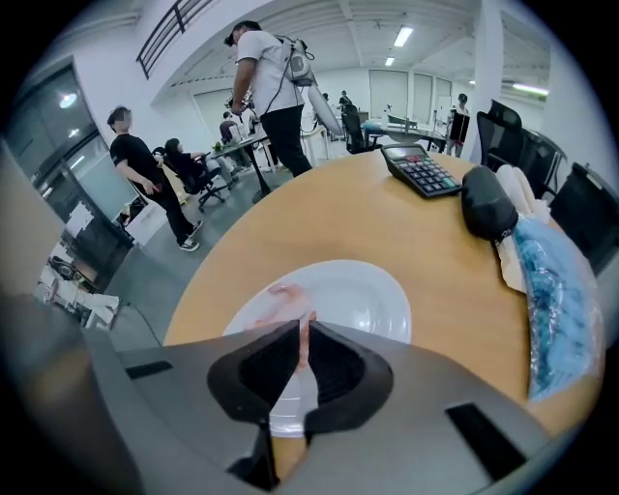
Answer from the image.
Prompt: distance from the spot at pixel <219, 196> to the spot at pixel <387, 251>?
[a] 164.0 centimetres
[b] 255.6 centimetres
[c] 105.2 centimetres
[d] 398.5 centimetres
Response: b

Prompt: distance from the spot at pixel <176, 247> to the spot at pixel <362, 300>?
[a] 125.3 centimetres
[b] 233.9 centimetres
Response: b

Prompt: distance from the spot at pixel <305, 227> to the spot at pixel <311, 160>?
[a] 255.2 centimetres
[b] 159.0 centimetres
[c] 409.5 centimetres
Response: a

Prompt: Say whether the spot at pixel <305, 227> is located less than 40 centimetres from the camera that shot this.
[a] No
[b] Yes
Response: b

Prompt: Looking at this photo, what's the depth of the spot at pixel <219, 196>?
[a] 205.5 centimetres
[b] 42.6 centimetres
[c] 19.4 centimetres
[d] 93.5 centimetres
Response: a

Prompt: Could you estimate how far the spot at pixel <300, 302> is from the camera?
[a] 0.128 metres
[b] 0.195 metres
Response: a

